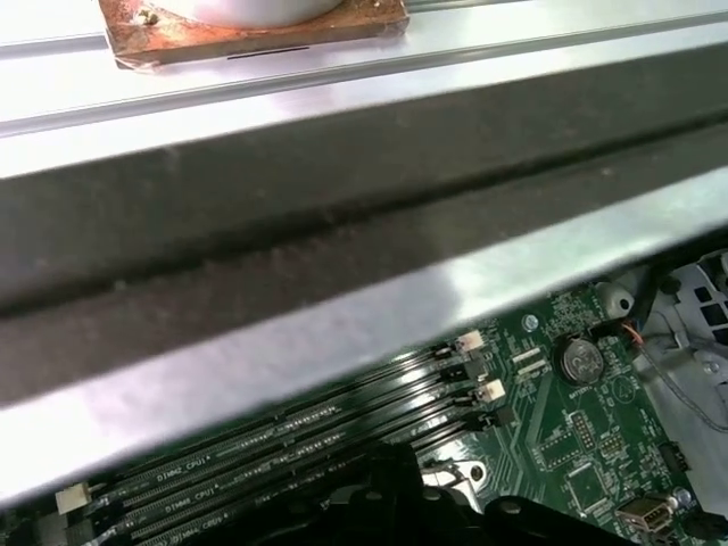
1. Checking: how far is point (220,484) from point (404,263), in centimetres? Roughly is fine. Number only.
15
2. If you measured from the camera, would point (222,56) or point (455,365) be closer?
point (455,365)
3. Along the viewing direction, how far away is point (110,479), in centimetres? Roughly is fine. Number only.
15
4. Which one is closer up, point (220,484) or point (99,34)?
point (220,484)
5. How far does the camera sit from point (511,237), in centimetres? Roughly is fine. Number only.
4
